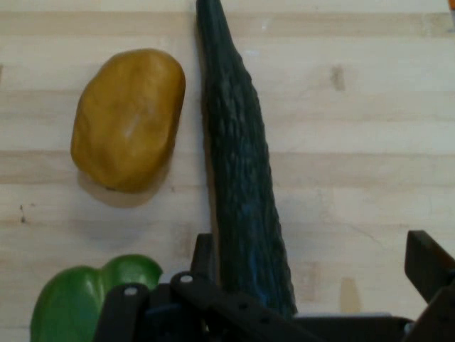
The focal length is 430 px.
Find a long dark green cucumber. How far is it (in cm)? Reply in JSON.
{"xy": [253, 258], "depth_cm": 22.5}
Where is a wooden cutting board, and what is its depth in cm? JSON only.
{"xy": [352, 75], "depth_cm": 31.3}
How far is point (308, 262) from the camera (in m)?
0.261
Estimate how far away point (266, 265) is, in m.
0.224
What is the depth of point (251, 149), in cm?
25.2
